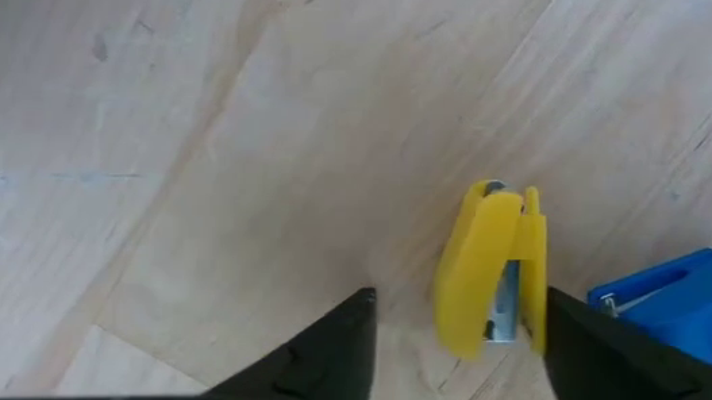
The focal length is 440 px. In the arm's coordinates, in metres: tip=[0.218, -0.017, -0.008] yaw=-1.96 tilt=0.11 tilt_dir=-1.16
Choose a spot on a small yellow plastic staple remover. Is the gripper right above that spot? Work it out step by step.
Small yellow plastic staple remover: pixel (492, 270)
Where the gripper would land: (454, 302)
Offset right in the image ≈ 0.005 m
Offset up in the image ≈ 0.014 m
Image right, in the arm's axes = (cos(yaw), sin(yaw)) = (cos(-1.96), sin(-1.96)) = (-0.379, -0.925)
Image up, in the arm's axes = (-sin(yaw), cos(yaw)) = (0.925, -0.379)
Move = offset right × image right + offset up × image up = 0.005 × (-0.379, -0.925) + 0.014 × (0.925, -0.379) = (0.011, -0.010) m
New position = tip + move = (0.218, -0.017) + (0.011, -0.010) = (0.229, -0.027) m
Distance to move = √(0.011² + (-0.010)²) = 0.015 m
Lined up (within 0.02 m)? 0.015 < 0.02, so yes
